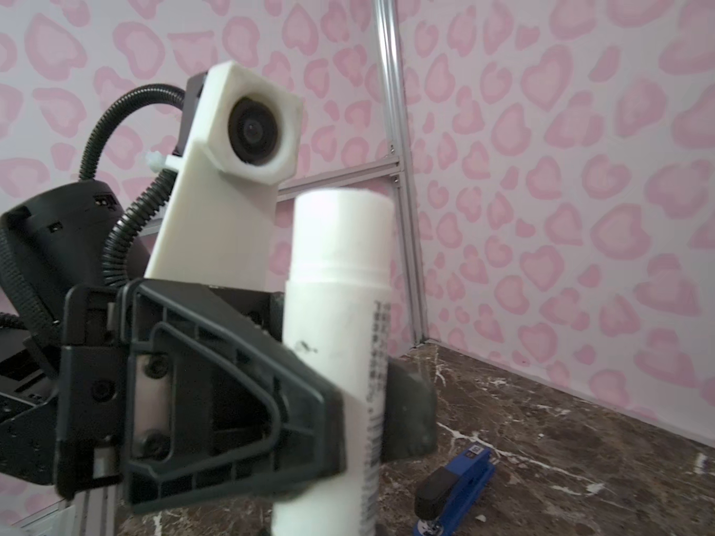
Query: Counting everything to the gripper's left as seen by the camera, is the blue stapler one of the things counted?
Result: no
Query: Which direction, left or right, would the blue stapler travel in this view if relocated to the gripper's other side?
Result: left
